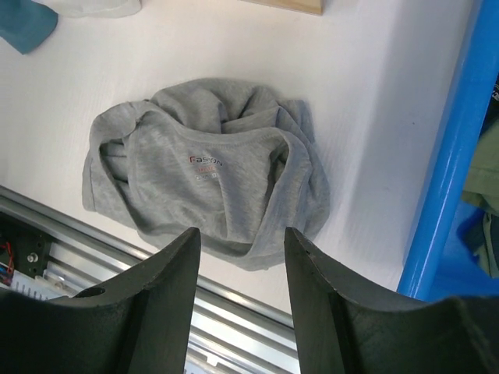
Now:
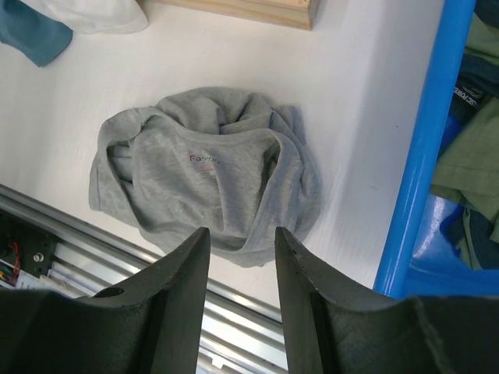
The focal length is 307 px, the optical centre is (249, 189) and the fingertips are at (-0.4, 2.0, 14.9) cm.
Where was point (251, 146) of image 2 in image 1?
[256, 146]
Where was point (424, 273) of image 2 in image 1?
[439, 279]
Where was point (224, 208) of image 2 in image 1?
[228, 213]
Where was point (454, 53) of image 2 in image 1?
[494, 54]
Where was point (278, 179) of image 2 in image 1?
[285, 182]
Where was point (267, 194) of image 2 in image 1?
[274, 198]
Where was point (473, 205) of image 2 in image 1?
[495, 210]
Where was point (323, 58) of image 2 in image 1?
[335, 46]
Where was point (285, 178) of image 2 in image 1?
[293, 180]
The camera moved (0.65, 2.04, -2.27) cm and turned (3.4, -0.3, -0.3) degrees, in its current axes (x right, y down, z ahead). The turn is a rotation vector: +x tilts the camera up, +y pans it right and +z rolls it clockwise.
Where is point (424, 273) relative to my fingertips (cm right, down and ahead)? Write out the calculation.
Match in image 1: (439, 279)
Lens distortion: small
Without the rotation = (439, 279) rotated by (-3.4, 0.3, 0.3) degrees = (444, 301)
Disparity in y = 301 - 273 = 28 px
Pixels from centre = 301 - 189 = 112 px
Depth = (focal length · move down - pixels from centre · move ahead) / disparity = (307 · 2.04 - 112 · (-2.27)) / 28 = (626.28 - (-254.24)) / 28 = 880.52 / 28 = 31.4 cm
Right of the camera ≈ 18.2 cm
Down from the camera ≈ 8.8 cm
From the fingertips = (right, down, depth) - fingertips = (18.2, 8.8, 31.4) - (-0.4, 2.0, 14.9) = (18.6, 6.8, 16.5) cm
Between the fingers? no
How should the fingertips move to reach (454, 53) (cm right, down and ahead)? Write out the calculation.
Match in image 1: (494, 54)
Lens distortion: small
Without the rotation = (494, 54) rotated by (-3.4, 0.3, 0.3) degrees = (491, 76)
Disparity in x = 491 - 454 = 37 px
Pixels from centre = 491 - 249 = 242 px
Depth = (focal length · move right - pixels from centre · move ahead) / disparity = (307 · 0.65 - 242 · (-2.27)) / 37 = (199.55 - (-549.34)) / 37 = 748.89 / 37 = 20.2 cm
Right of the camera ≈ 13.7 cm
Down from the camera ≈ -9.1 cm
From the fingertips = (right, down, depth) - fingertips = (13.7, -9.1, 20.2) - (-0.4, 2.0, 14.9) = (14.1, -11.1, 5.3) cm
Between the fingers? no
